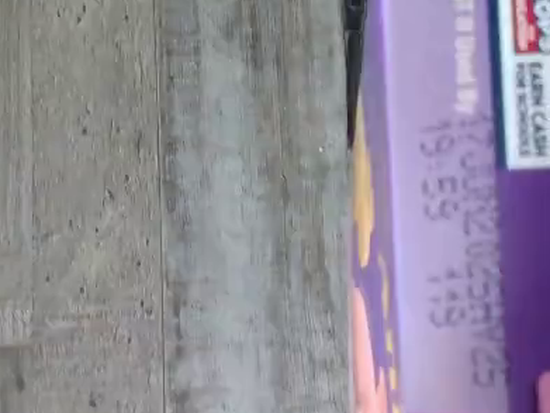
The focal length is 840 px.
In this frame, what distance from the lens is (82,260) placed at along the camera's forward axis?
0.379 m

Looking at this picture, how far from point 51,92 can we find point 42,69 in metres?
0.011

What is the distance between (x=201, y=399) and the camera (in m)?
0.369

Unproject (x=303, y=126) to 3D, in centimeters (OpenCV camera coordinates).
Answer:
(1.3, -3.6, 38.2)

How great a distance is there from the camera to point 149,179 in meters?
0.382

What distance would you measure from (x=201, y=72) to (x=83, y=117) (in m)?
0.057

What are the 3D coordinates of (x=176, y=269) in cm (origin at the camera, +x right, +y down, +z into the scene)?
(-4.3, 2.8, 37.6)

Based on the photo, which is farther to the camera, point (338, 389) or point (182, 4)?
point (182, 4)

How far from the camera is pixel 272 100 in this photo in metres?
0.384

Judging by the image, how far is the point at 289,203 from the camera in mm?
378

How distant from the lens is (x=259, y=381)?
36.9cm

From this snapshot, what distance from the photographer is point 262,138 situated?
38.2cm

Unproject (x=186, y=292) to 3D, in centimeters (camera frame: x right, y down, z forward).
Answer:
(-3.9, 3.8, 37.5)

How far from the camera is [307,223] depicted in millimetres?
376

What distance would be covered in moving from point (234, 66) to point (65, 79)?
7.6cm

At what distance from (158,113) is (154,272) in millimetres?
71

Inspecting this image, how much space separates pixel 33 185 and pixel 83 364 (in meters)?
0.082

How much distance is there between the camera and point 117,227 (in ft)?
1.246

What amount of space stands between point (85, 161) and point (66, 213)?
0.025 metres
